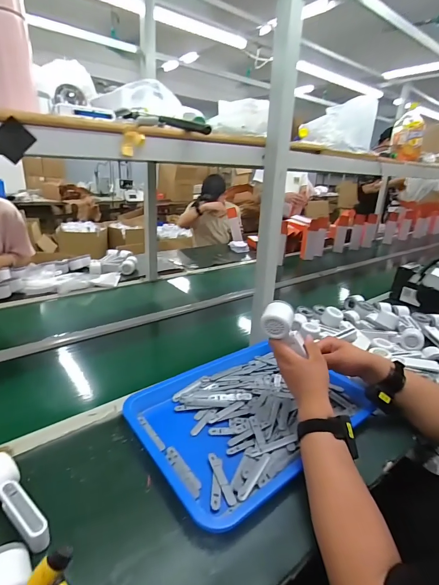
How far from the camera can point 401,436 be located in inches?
25.61

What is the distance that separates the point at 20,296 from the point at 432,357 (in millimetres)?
1383

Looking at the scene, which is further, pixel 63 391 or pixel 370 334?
pixel 63 391

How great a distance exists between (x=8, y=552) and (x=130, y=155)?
0.591 m

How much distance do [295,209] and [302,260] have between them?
680 mm

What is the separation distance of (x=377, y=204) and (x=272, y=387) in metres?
2.363

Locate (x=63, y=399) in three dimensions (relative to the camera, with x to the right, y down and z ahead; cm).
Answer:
(-76.7, 52.7, 157.8)

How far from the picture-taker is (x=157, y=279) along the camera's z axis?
144.9 centimetres

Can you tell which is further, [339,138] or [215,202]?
[215,202]

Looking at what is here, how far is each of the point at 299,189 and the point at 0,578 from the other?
2.758 m

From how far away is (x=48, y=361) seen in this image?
4.904 feet

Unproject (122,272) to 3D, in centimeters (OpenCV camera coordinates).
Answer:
(-44.7, -9.4, 147.8)

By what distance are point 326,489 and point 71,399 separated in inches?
59.48

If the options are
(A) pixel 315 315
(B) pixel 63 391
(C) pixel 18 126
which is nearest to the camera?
(C) pixel 18 126

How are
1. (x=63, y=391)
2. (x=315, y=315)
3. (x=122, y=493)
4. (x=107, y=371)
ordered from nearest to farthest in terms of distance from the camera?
(x=122, y=493) → (x=315, y=315) → (x=63, y=391) → (x=107, y=371)

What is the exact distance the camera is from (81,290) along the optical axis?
127.6 centimetres

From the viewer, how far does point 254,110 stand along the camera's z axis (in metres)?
0.890

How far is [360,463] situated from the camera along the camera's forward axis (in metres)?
0.673

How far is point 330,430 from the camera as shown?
52.6 centimetres

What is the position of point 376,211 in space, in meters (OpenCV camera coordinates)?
(1.261, -0.655, 2.585)

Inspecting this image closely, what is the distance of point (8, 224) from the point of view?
132.5cm

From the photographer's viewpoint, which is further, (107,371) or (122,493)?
(107,371)

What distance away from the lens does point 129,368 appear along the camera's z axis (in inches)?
73.24
